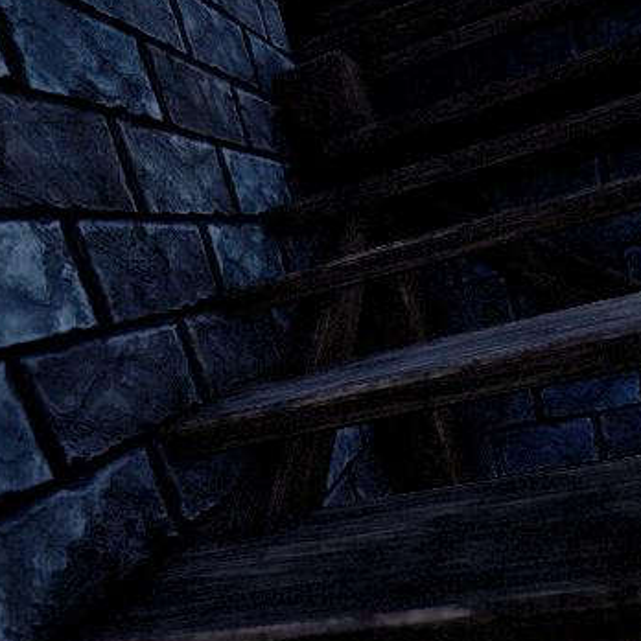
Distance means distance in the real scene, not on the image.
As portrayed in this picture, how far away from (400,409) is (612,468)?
0.33 metres

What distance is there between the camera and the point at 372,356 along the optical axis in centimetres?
122

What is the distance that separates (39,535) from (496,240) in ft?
2.91

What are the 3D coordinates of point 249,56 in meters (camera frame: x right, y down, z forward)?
(-0.18, -0.75, 1.87)

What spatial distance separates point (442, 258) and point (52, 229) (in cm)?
67

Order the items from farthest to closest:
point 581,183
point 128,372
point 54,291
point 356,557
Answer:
point 581,183 → point 128,372 → point 54,291 → point 356,557

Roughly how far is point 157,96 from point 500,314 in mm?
1271

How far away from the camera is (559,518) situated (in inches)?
26.7

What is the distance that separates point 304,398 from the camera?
967mm

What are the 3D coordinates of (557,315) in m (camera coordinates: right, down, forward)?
(0.44, -0.01, 1.05)

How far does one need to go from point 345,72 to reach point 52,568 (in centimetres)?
156

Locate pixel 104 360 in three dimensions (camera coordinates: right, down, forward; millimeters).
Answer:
(-334, 71, 1013)

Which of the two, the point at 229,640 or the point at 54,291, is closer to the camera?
the point at 229,640

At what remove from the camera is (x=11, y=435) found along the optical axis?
2.73ft

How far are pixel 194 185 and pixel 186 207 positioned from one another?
0.25 feet

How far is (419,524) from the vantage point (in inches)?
31.2

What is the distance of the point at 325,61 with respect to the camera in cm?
189

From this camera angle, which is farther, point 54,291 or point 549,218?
point 549,218

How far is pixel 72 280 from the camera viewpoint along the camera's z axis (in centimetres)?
101

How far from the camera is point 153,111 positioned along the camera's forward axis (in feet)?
4.39

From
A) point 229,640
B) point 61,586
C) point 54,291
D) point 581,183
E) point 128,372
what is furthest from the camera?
point 581,183

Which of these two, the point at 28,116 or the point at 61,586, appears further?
the point at 28,116

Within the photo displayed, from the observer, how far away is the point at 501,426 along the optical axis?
2107 millimetres
